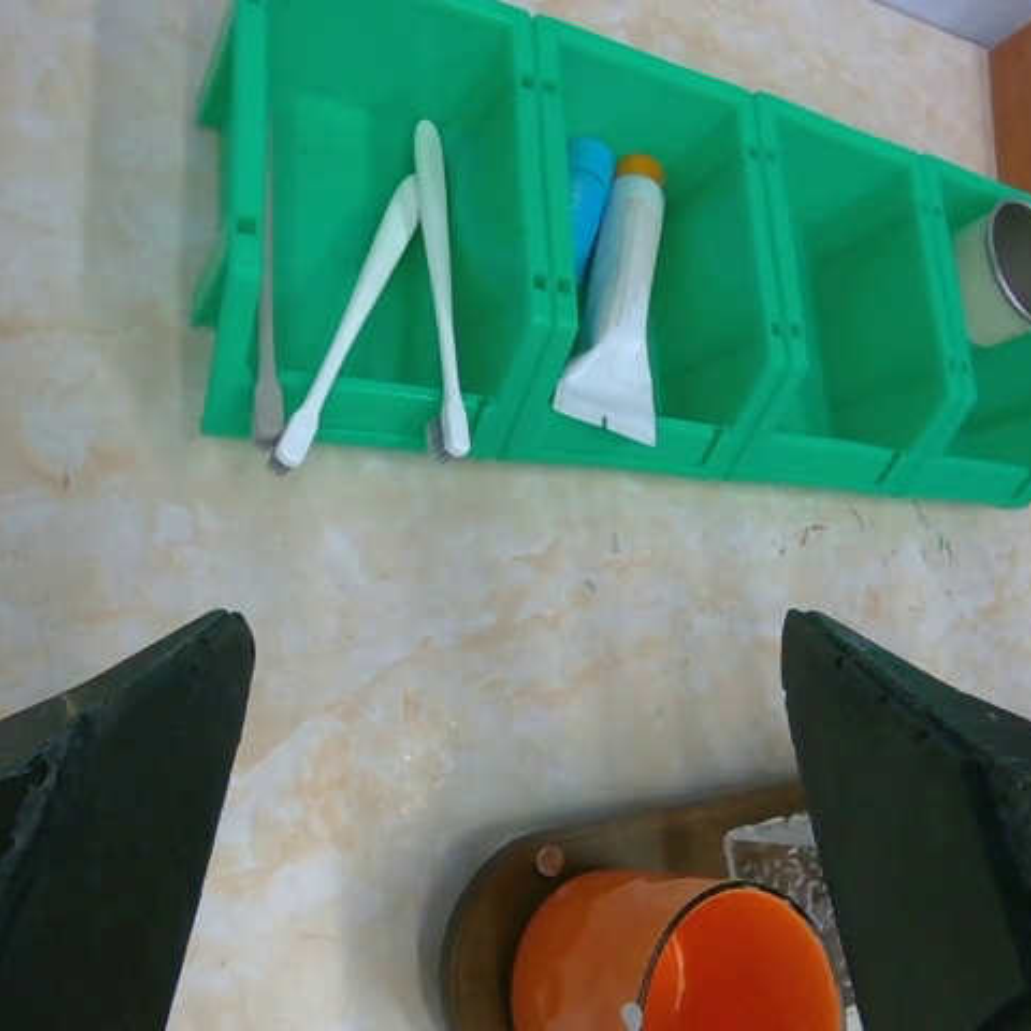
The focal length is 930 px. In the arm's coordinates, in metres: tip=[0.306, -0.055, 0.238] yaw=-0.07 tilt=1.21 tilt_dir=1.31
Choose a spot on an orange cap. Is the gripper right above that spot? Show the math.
Orange cap: pixel (639, 166)
Spot straight below the gripper: (239, 728)
Error right in the image ≈ 0.163 m
Error up in the image ≈ 0.274 m
Image right, in the arm's axes = (cos(yaw), sin(yaw)) = (cos(-0.07), sin(-0.07)) = (0.998, -0.070)
Image up, in the arm's axes = (-sin(yaw), cos(yaw)) = (0.070, 0.998)
Move = error right × image right + error up × image up = 0.163 × (0.998, -0.070) + 0.274 × (0.070, 0.998) = (0.182, 0.262) m
Goal = tip + move = (0.306, -0.055) + (0.182, 0.262) = (0.488, 0.207) m
Distance to move = √(0.182² + 0.262²) = 0.319 m
Lined up (within 0.02 m)? 0.319 ≥ 0.02, so no
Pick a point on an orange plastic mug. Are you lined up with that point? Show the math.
Orange plastic mug: pixel (619, 978)
Spot straight below the gripper: (239, 728)
Error right in the image ≈ 0.103 m
Error up in the image ≈ -0.078 m
Image right, in the arm's axes = (cos(yaw), sin(yaw)) = (cos(-0.07), sin(-0.07)) = (0.998, -0.070)
Image up, in the arm's axes = (-sin(yaw), cos(yaw)) = (0.070, 0.998)
Move = error right × image right + error up × image up = 0.103 × (0.998, -0.070) + (-0.078) × (0.070, 0.998) = (0.097, -0.085) m
Goal = tip + move = (0.306, -0.055) + (0.097, -0.085) = (0.403, -0.140) m
Distance to move = √(0.097² + (-0.085)²) = 0.129 m
Lined up (within 0.02 m)? 0.129 ≥ 0.02, so no
